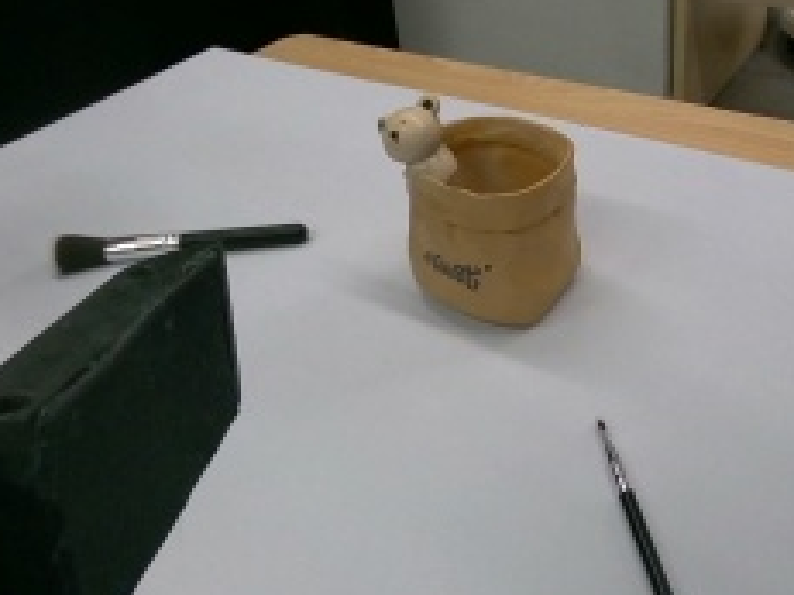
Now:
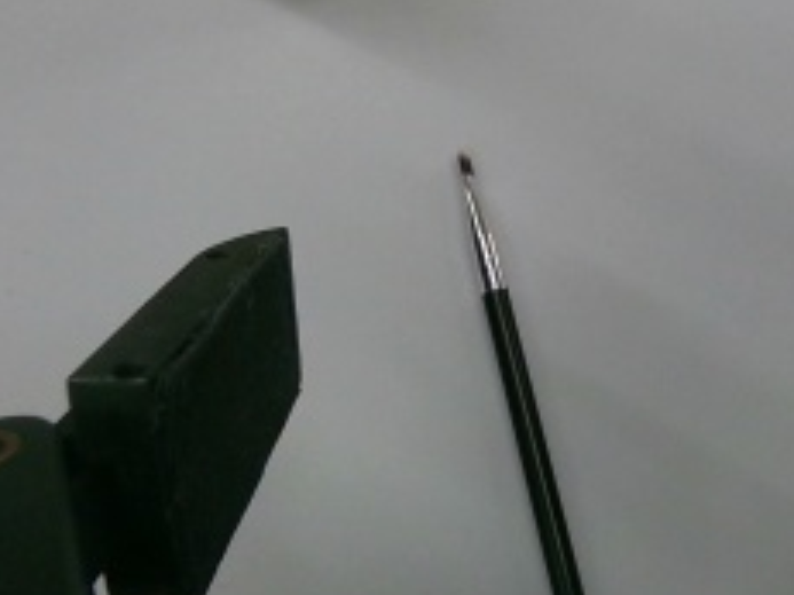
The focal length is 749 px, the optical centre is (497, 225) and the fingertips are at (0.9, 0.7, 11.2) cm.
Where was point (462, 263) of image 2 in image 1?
[604, 480]
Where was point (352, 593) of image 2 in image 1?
out of view
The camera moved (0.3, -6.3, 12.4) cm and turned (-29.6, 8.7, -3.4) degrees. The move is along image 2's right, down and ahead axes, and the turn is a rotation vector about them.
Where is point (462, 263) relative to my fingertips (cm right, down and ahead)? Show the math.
In image 1: (604, 480)
Lens distortion: small
Without the rotation = (604, 480) rotated by (29.6, -8.7, 3.4) degrees = (482, 83)
Shift in y = 83 - 263 = -180 px
Pixels from centre = 83 - 225 = -142 px
Depth = (focal length * move down - pixels from centre * move ahead) / shift = (749 * (-6.3) - (-142) * 12.4) / (-180) = (-4718.7 - (-1760.8)) / (-180) = -2957.9 / (-180) = 16.4 cm
Right of the camera = (x - centre x) * depth / focal length = (462 - 497) * 16.4 / 749 = -0.8 cm
Down from the camera = (y - centre y) * depth / focal length = (263 - 225) * 16.4 / 749 = 0.8 cm
From the fingertips = (right, down, depth) - fingertips = (-0.8, 0.8, 16.4) - (0.9, 0.7, 11.2) = (-1.7, 0.1, 5.2) cm
Is that point where the fingertips would close? no
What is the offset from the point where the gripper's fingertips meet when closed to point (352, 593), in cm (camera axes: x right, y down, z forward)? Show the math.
In image 1: out of view, so can't triangulate
Depth by eye: about 14.0 cm
Right of the camera = (x - centre x) * depth / focal length = (352 - 497) * 14.0 / 749 = -2.7 cm
Down from the camera = (y - centre y) * depth / focal length = (593 - 225) * 14.0 / 749 = 6.9 cm
From the fingertips = (right, down, depth) - fingertips = (-2.7, 6.9, 14.0) - (0.9, 0.7, 11.2) = (-3.6, 6.2, 2.8) cm
Is that point where the fingertips would close? no
